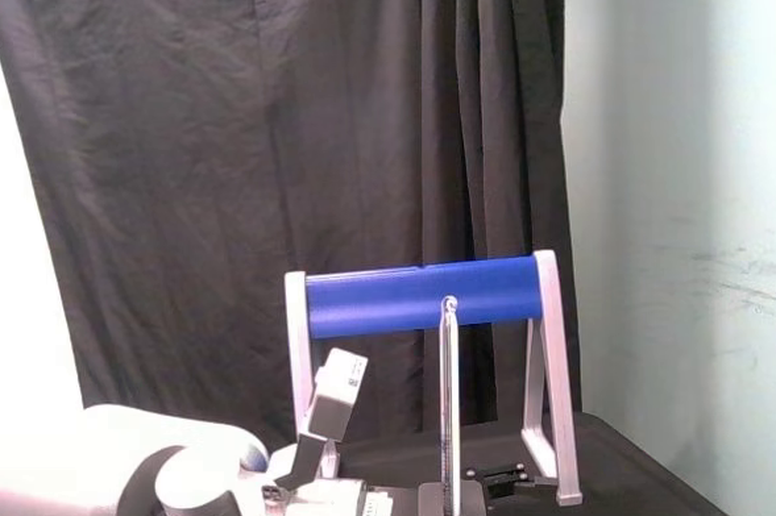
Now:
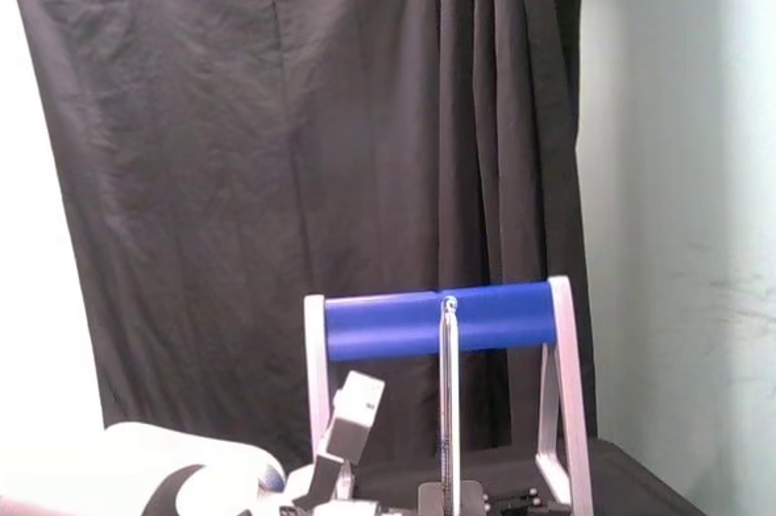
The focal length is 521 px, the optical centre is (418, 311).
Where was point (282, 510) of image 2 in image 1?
[265, 490]
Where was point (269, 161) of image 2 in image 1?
[247, 135]
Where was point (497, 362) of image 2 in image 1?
[482, 338]
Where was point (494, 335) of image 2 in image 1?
[480, 310]
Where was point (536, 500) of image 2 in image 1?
[523, 475]
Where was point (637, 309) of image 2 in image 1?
[620, 284]
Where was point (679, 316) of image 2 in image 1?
[662, 290]
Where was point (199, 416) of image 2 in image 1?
[182, 397]
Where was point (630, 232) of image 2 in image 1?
[614, 206]
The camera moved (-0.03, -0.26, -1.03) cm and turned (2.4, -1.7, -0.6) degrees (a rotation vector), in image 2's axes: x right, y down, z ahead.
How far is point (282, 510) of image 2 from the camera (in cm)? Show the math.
Match in image 1: (265, 490)
Lens distortion: small
Without the rotation = (265, 490) rotated by (-2.4, 1.7, 0.6) degrees = (277, 512)
Parallax in x = 277 - 282 = -5 px, too small to triangulate
Estimated depth ≈ 37.4 cm
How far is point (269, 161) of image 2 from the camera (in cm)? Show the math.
Match in image 1: (247, 135)
Lens distortion: small
Without the rotation = (247, 135) rotated by (-2.4, 1.7, 0.6) degrees = (268, 159)
Parallax in y = 159 - 161 = -2 px, too small to triangulate
Estimated depth ≈ 127.2 cm
